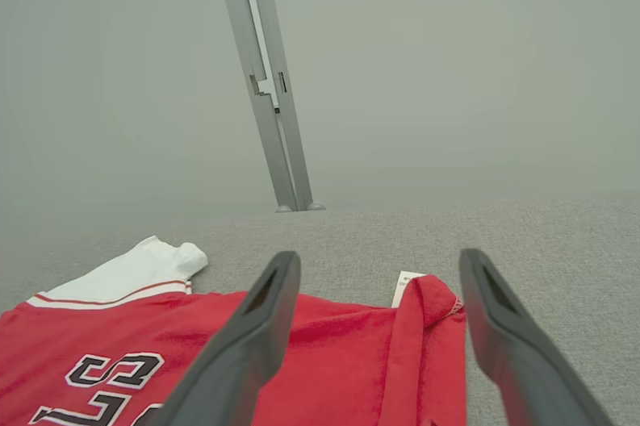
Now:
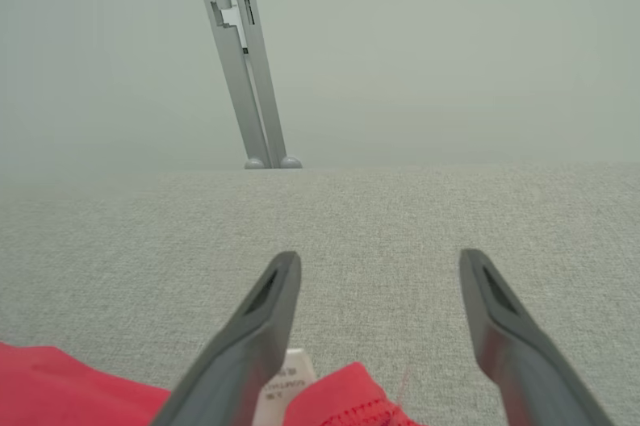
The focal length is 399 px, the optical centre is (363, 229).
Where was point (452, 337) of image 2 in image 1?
hidden
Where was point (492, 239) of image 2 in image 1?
[506, 253]
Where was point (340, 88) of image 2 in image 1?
[360, 141]
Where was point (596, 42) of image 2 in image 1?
[582, 92]
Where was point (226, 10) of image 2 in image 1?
[262, 81]
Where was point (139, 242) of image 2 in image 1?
[215, 269]
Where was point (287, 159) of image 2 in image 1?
[313, 205]
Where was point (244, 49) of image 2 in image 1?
[276, 109]
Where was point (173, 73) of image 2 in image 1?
[214, 133]
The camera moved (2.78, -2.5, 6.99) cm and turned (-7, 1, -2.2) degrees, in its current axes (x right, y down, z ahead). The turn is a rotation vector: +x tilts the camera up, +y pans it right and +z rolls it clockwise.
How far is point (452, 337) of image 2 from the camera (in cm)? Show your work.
Match in image 1: hidden, so can't triangulate
Depth by eye ≈ 22.2 cm
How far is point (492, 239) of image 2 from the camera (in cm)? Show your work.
Match in image 1: (506, 253)
Lens distortion: small
With the camera's turn undone = (506, 253) rotated by (7, -1, 2.2) degrees = (498, 210)
Shift in y = 210 - 239 = -29 px
Pixels from centre = 210 - 229 = -19 px
Depth = (focal length * move down - pixels from centre * move ahead) / shift = (399 * (-2.5) - (-19) * 6.99) / (-29) = (-997.5 - (-132.81)) / (-29) = -864.69 / (-29) = 29.8 cm
